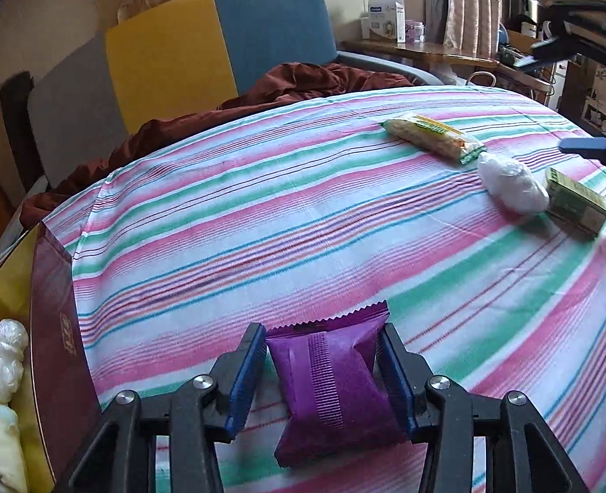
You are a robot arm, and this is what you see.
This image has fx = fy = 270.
In camera coordinates, point (102, 272) has a depth of 18 cm.
Comparing how far point (246, 188) and point (390, 405) are from the camera, the nearer is point (390, 405).
The distance from point (102, 272) to point (397, 434) is 24 cm.
Point (212, 62) is at a depth of 67 cm.
From the viewpoint of this photo, point (314, 343) is 9 cm away.
Between point (397, 434) and point (453, 109), the object deeper in the scene is point (453, 109).
A straight line from point (453, 109) to point (246, 188) would be 33 cm long.
Measured point to point, point (390, 405) and point (212, 62) are 91 cm apart.
